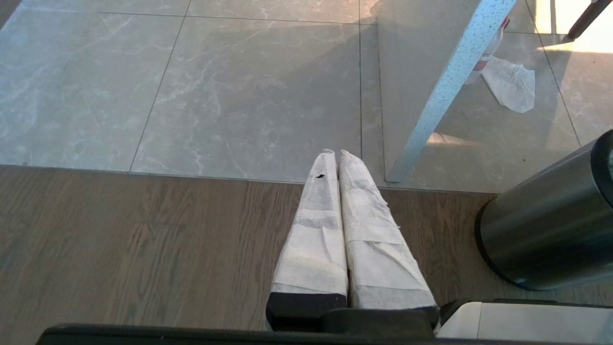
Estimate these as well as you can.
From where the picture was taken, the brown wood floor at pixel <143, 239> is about 0.732 m away.
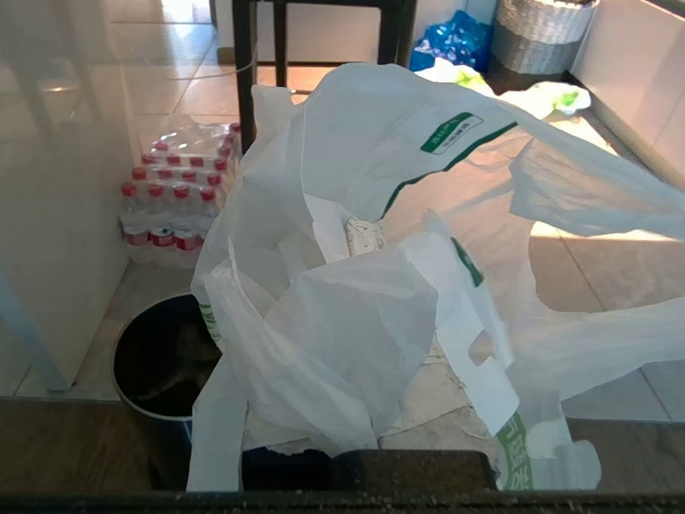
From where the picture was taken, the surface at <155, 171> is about 1.055 m away.
